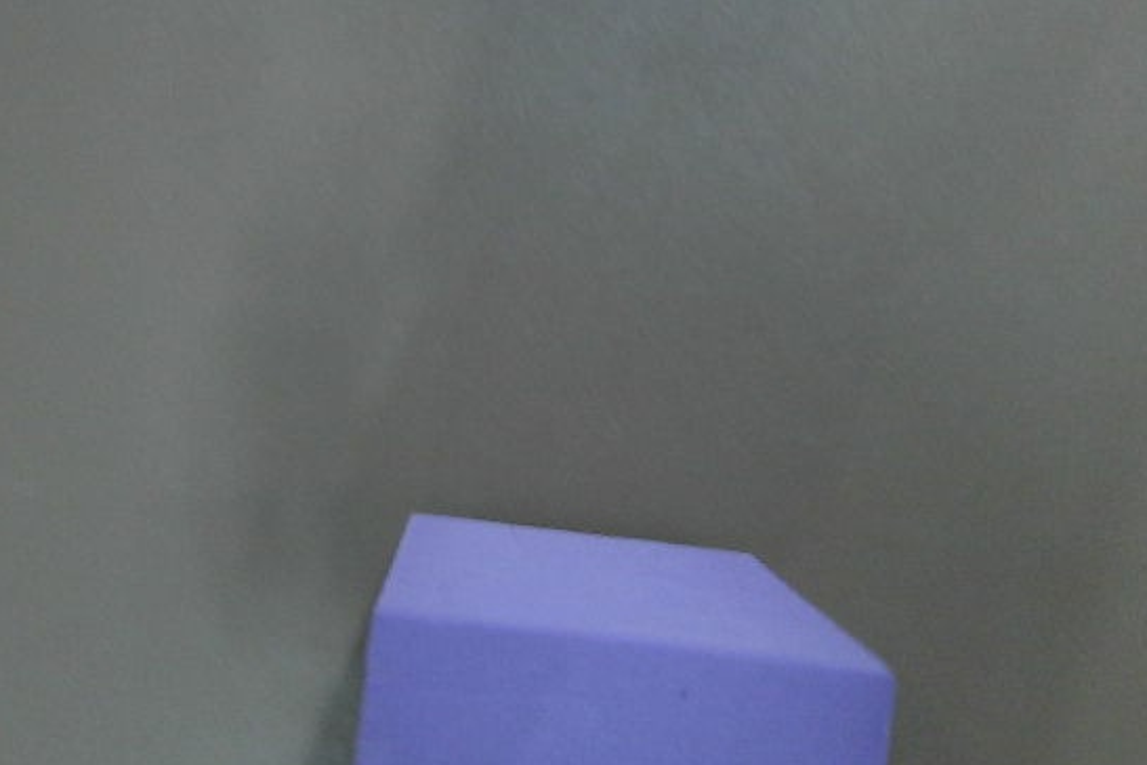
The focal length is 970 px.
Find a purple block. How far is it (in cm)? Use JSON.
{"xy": [551, 667], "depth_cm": 10.9}
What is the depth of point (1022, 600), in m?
0.178
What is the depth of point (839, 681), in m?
0.110
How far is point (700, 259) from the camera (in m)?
0.183
